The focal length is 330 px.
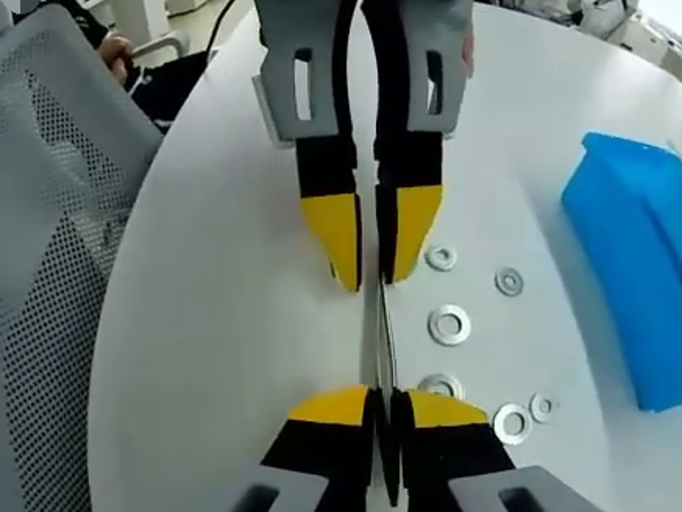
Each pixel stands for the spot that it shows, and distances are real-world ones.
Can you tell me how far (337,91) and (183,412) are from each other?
0.146 m

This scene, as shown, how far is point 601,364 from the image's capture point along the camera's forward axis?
125mm

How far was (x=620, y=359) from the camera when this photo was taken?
12.4cm

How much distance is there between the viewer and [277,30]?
0.095 metres

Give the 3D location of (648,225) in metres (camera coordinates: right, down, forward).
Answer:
(0.148, -0.013, 0.108)

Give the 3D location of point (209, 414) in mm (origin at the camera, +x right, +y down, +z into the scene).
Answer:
(-58, 67, 122)

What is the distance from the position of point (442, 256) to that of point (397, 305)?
0.037 meters

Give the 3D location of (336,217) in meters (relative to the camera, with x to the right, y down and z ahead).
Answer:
(-0.002, -0.015, 0.128)

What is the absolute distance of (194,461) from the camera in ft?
0.360

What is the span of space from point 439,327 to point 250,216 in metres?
0.115

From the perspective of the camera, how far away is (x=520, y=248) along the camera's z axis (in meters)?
0.165

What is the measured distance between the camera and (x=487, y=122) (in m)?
0.231

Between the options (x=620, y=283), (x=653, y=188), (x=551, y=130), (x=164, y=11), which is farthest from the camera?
(x=164, y=11)

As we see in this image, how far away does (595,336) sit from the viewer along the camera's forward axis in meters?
0.134

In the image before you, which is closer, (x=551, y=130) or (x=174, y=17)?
(x=551, y=130)

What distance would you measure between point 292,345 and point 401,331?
0.049m

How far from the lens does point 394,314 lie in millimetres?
147

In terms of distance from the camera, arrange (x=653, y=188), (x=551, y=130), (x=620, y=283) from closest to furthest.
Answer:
(x=620, y=283) → (x=653, y=188) → (x=551, y=130)

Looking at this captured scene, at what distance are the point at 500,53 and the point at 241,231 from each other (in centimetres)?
37.8

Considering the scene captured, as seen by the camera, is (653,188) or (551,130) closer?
(653,188)

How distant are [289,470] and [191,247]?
13.6cm

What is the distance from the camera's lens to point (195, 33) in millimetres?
2200

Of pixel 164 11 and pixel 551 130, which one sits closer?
pixel 551 130
